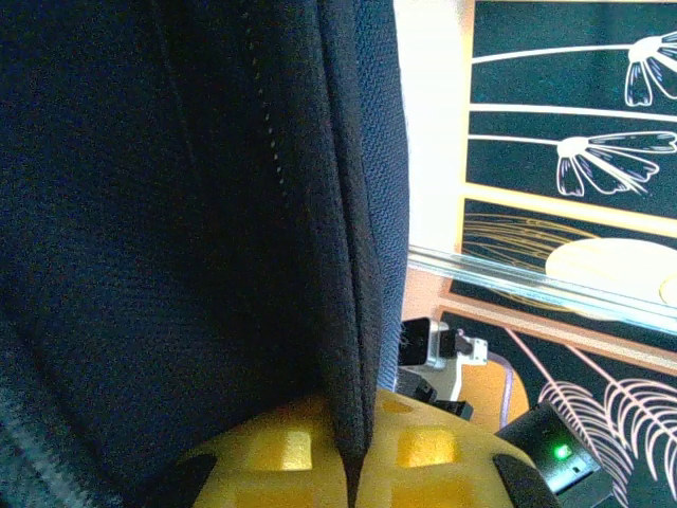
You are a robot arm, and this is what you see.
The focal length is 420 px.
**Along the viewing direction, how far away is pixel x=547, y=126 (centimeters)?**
53.0 cm.

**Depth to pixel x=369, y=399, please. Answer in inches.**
2.8 in.

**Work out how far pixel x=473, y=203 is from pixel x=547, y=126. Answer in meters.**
0.217 m.

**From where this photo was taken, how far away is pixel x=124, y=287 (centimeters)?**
8.0 cm.

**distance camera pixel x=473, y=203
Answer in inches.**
28.8 in.

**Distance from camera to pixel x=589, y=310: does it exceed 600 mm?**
Yes.

